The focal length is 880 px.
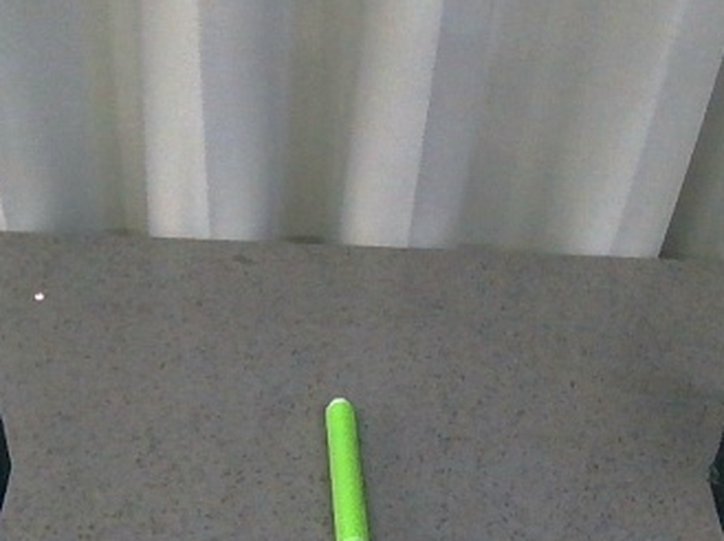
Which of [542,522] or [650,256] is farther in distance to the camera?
[650,256]

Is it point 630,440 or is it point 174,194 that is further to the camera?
point 174,194

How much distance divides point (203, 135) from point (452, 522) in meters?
0.301

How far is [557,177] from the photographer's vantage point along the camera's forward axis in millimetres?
681

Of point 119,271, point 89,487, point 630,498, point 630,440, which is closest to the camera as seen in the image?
point 89,487

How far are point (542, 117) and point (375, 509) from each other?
0.347 m

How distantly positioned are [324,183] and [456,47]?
15.2 cm

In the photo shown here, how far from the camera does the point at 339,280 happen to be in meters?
0.615

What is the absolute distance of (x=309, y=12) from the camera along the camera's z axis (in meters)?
0.598

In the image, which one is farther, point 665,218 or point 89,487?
point 665,218

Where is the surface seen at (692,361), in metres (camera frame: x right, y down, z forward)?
(0.207, 0.058, 0.579)

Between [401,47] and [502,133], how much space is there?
12.9cm

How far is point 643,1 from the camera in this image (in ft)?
1.897

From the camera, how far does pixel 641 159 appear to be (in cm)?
63.2

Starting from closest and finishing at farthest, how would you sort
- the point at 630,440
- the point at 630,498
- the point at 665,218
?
the point at 630,498
the point at 630,440
the point at 665,218

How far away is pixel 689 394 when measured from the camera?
550 mm

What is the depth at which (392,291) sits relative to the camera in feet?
2.003

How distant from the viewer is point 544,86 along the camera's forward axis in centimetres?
65.3

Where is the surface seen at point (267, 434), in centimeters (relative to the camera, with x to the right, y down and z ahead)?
(-5.2, 8.9, 47.8)

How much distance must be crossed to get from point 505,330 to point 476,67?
179mm

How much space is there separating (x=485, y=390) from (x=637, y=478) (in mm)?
95

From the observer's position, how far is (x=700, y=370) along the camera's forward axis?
0.573 m

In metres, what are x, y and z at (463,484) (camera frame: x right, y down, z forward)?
(0.051, 0.111, 0.463)
